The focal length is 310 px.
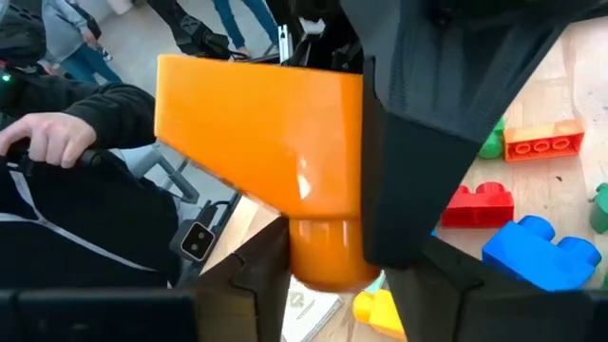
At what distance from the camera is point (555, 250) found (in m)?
0.24

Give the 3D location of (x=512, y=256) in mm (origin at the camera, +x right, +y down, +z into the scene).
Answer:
(170, 70, 250)

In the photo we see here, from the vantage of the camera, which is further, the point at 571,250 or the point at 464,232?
the point at 464,232

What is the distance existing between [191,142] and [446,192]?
69 millimetres

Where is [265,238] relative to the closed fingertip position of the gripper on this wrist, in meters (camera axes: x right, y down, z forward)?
(-0.021, -0.001, -0.026)

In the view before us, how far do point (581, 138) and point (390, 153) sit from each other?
0.34 meters

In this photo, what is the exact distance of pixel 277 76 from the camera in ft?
0.27

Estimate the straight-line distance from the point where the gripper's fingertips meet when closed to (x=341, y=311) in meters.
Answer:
0.24

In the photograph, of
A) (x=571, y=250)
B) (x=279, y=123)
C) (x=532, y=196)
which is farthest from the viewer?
(x=532, y=196)

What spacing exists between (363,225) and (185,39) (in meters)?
0.73

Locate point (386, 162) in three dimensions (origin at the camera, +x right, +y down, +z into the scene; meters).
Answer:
(0.019, -0.002, 0.073)

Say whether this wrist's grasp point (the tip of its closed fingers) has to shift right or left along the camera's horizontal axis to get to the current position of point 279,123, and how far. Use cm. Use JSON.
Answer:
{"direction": "left", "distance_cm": 1.7}

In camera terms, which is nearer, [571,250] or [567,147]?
[571,250]

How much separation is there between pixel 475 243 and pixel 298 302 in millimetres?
186

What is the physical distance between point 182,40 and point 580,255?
0.75 m

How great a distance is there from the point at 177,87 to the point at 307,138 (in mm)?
39

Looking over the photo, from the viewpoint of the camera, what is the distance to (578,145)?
1.002ft

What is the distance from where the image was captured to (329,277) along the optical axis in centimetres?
8.8

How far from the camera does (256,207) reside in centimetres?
46.2

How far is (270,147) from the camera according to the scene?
84 millimetres

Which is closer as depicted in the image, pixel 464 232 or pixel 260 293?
pixel 260 293

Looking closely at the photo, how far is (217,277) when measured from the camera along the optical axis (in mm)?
62

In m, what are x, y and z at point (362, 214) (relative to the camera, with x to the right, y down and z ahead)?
(0.015, 0.011, 0.080)

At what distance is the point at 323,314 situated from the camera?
301mm

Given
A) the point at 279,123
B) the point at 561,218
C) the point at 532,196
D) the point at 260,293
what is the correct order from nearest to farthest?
the point at 260,293 → the point at 279,123 → the point at 561,218 → the point at 532,196

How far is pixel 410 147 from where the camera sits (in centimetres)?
7.2

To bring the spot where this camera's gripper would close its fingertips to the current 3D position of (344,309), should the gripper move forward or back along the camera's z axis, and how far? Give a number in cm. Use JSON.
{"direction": "forward", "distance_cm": 20.2}
